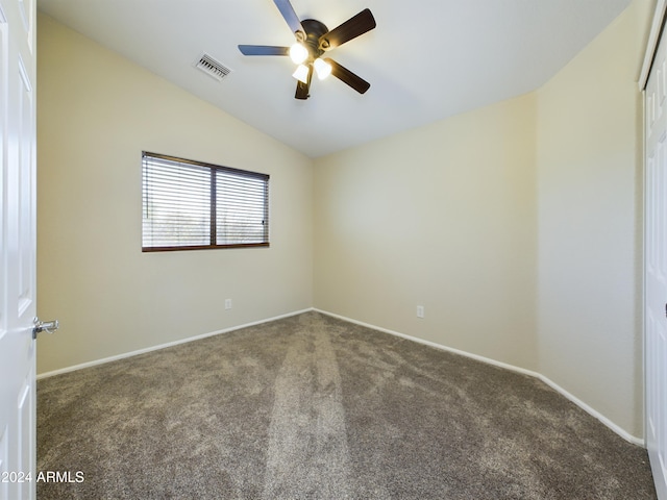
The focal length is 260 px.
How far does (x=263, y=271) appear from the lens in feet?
11.8

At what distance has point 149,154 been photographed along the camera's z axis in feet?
8.77

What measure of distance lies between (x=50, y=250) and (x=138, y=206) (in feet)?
2.41

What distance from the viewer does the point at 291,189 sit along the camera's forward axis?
12.8ft

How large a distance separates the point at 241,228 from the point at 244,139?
1143mm

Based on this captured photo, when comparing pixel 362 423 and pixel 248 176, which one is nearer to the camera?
pixel 362 423

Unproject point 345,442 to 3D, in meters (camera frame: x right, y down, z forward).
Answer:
(0.07, 1.10, 1.50)

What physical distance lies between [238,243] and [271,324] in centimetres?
117

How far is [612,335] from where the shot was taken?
1.65 m

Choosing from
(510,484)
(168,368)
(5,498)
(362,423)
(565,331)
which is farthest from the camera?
(168,368)

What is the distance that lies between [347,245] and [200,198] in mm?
1939

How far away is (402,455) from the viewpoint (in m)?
1.41

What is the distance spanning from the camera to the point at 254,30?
2.01 metres

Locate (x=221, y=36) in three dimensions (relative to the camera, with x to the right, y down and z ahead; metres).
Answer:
(-0.91, -1.73, 2.12)

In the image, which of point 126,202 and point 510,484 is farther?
point 126,202

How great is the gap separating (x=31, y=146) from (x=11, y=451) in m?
0.94

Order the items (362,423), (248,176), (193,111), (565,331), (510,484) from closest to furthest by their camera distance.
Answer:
(510,484)
(362,423)
(565,331)
(193,111)
(248,176)

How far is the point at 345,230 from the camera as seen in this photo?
3.71 meters

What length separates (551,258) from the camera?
6.78ft

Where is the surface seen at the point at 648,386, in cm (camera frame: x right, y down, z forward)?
(170, 74, 141)

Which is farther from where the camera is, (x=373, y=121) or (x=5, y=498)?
(x=373, y=121)

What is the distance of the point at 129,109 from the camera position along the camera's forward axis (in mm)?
2531

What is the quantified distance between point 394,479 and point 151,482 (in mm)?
1167
